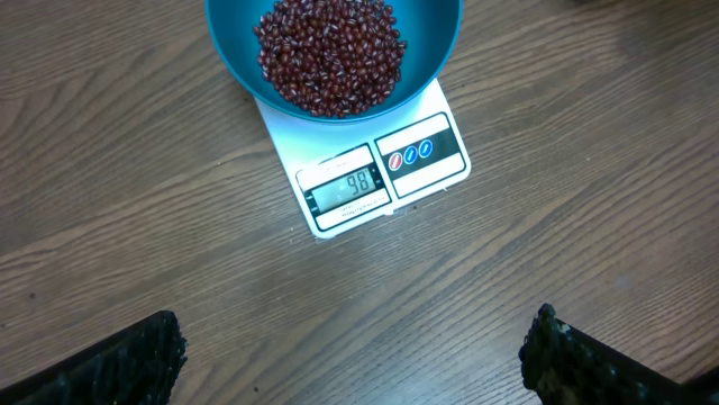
Query: Please say whether the display lies to the right of the robot's hand. Format: JSON
Result: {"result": false}
Query: Please say whether the blue bowl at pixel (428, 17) lies to the right of the robot's hand. Format: JSON
Result: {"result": true}
Query: How far off is the scale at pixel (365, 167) from the hand's fingertips? (in millimetres) No need to be exact. Format: JSON
Result: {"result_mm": 229}
Query: Give the vertical distance between the gripper's pointing direction and the blue bowl in the hand-mounted camera view. (in millimetres) No need to be exact. Format: JSON Count up as positive.
Result: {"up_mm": 78}
Query: How far ahead along the tool axis is the display from the TCP? (in millimetres) No need to be exact. Format: JSON
Result: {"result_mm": 217}
Query: what's the forward distance to the blue bowl from the fingertips along the gripper's axis
(in millimetres) No need to be exact. Format: JSON
Result: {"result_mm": 247}
